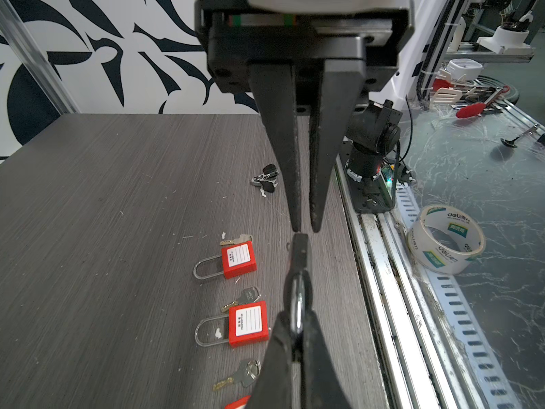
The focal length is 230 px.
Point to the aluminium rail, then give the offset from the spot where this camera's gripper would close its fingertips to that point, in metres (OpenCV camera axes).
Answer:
(377, 269), offset (0.150, 0.044, 0.237)

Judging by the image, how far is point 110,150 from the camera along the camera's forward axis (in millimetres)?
554

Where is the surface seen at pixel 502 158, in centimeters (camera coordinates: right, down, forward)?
(51.9, -9.5, 46.0)

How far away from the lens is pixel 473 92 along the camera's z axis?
2.044 feet

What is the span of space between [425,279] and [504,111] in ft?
2.075

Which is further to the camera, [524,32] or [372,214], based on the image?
[524,32]

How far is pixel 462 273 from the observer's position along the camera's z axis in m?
0.312

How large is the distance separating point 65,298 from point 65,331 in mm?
45

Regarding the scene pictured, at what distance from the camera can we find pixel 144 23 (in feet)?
1.852

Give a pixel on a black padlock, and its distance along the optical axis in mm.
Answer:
(301, 251), 103 mm

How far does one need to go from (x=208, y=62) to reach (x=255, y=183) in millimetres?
351

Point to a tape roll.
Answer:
[446,239]

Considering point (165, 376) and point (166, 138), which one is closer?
point (165, 376)

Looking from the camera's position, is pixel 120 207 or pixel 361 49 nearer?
pixel 361 49

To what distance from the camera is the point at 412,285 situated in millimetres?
310

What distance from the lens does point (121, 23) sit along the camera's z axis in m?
0.567

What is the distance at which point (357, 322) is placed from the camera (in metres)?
0.291

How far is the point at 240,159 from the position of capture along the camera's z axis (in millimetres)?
514

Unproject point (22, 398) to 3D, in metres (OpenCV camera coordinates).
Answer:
(-0.258, 0.188, 0.275)

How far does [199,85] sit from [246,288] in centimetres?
56.7
